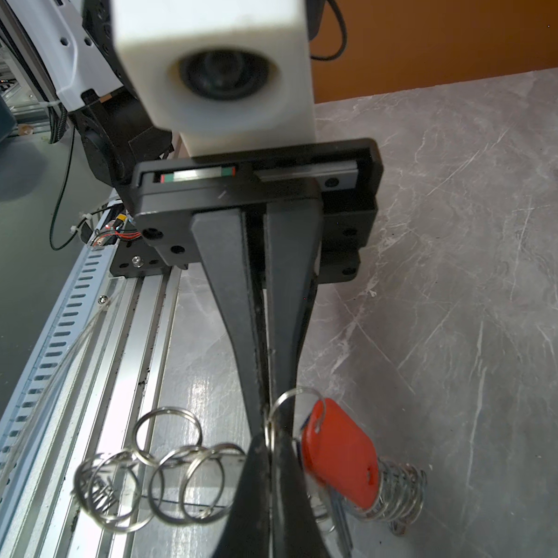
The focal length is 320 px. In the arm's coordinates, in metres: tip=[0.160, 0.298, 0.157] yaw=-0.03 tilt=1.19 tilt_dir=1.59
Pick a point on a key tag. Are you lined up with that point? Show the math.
Key tag: at (338, 448)
Going straight down, the gripper lands at: (291, 509)
Error right in the picture: about 0.022 m
Error up in the picture: about 0.001 m
Picture right, in the arm's axes = (cos(yaw), sin(yaw)) = (cos(-0.03), sin(-0.03)) = (1.000, -0.030)
Picture up, in the arm's axes = (-sin(yaw), cos(yaw)) = (0.030, 1.000)
Move = error right * picture right + error up * picture up = 0.022 * (1.000, -0.030) + 0.001 * (0.030, 1.000) = (0.022, 0.000) m
Target = tip + move = (0.160, 0.298) + (0.022, 0.000) = (0.182, 0.298) m
Length of the move = sqrt(0.022^2 + 0.000^2) = 0.022 m
Lined up (within 0.02 m)? 0.022 >= 0.02, so no
